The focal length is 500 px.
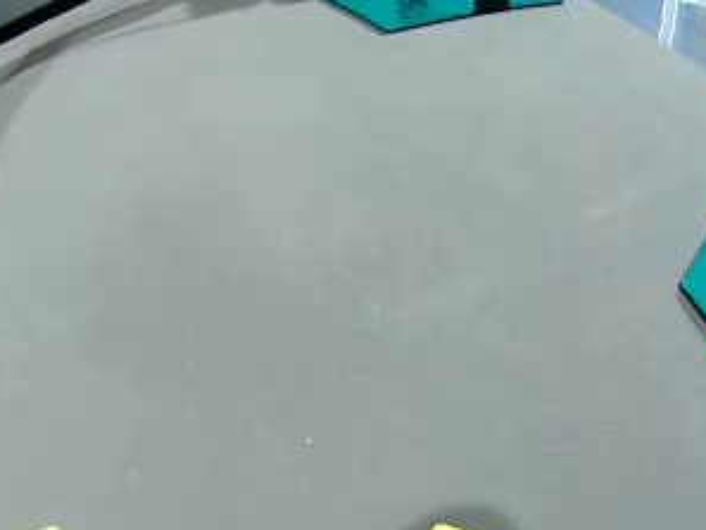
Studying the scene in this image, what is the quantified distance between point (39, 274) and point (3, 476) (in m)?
0.166

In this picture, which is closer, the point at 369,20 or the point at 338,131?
the point at 338,131

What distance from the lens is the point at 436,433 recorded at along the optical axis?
241mm

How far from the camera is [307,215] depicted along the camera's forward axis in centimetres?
34.7

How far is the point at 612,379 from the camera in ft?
0.834

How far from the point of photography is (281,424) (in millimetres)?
248

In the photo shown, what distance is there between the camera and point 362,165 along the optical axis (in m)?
0.378

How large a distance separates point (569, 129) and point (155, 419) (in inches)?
15.47

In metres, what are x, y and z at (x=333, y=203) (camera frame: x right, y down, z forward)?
(-0.012, -0.043, 0.352)

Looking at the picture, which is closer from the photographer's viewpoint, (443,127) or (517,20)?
(443,127)

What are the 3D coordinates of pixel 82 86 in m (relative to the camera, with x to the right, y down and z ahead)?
(-0.325, -0.243, 0.547)

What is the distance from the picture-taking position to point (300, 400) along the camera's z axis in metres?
0.257

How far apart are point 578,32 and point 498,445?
54.0 centimetres

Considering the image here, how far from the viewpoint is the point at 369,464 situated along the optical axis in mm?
232

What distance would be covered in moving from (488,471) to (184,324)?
0.195 meters

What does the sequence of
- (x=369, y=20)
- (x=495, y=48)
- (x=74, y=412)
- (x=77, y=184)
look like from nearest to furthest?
(x=74, y=412)
(x=77, y=184)
(x=495, y=48)
(x=369, y=20)

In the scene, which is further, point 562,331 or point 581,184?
point 581,184

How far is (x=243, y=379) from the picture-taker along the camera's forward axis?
0.267 meters

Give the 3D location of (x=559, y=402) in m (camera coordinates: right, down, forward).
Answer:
(0.113, 0.067, 0.247)

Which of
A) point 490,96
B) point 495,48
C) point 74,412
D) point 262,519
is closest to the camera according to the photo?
point 262,519

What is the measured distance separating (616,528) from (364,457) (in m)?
0.138

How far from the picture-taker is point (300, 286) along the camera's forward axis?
0.307 metres

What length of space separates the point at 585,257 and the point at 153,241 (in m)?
0.300
